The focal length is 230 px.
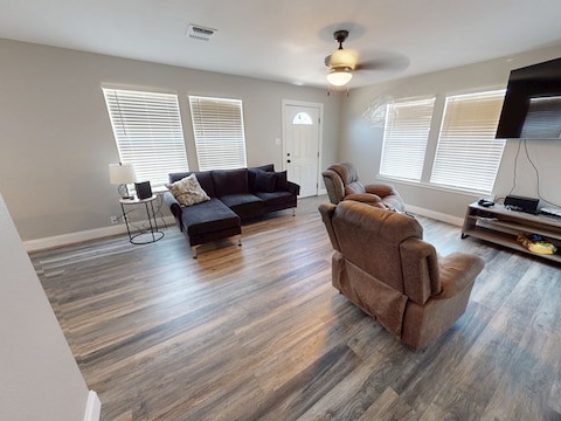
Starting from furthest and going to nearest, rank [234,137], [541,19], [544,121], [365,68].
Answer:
[234,137], [365,68], [544,121], [541,19]

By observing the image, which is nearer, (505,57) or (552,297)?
(552,297)

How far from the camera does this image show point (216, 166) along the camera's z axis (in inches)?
169

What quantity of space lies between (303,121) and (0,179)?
14.8ft

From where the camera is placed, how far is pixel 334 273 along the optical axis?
200cm

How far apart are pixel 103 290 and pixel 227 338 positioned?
1.43 meters

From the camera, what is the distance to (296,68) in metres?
3.50

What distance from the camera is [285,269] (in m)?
2.57

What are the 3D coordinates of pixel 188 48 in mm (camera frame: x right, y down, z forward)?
(-1052, -1910, 2846)

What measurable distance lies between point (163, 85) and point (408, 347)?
4246 millimetres

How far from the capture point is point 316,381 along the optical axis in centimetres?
140

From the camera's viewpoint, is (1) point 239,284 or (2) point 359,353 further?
(1) point 239,284

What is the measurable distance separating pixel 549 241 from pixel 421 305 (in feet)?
8.72

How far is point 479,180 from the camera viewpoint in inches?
130

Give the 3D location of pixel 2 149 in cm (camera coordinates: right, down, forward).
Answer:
(-314, -70, 291)

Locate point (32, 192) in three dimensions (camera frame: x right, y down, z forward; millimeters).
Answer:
(-3028, -224, 3121)

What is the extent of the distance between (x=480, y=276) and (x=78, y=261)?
447cm

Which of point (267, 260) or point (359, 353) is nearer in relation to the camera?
point (359, 353)

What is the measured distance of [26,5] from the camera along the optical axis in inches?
79.9

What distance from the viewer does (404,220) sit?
130 centimetres

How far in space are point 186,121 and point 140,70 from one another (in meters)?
0.80

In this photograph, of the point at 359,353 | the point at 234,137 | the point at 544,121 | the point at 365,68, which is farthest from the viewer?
the point at 234,137

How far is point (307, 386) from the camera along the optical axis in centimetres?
138
